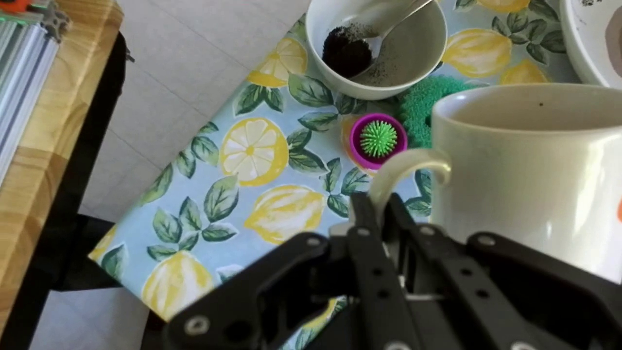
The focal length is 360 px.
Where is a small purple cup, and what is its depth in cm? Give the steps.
Pixel: (402, 142)
Endpoints: (350, 156), (399, 122)
Apparent size = √((399 − 350)² + (156 − 122)²) = 60 px
Actual size ≈ 6.3 cm
Distance = focal length × actual size / apparent size = 360 × 6.3 / 60 = 37.8 cm
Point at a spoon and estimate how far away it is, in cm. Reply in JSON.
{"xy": [395, 26], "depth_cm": 38.6}
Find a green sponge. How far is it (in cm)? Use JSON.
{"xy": [418, 104], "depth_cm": 37.2}
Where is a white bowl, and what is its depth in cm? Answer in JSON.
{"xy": [369, 90], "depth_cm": 34.7}
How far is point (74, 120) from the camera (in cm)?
40.1
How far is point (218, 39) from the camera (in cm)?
129.5
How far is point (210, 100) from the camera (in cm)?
123.3
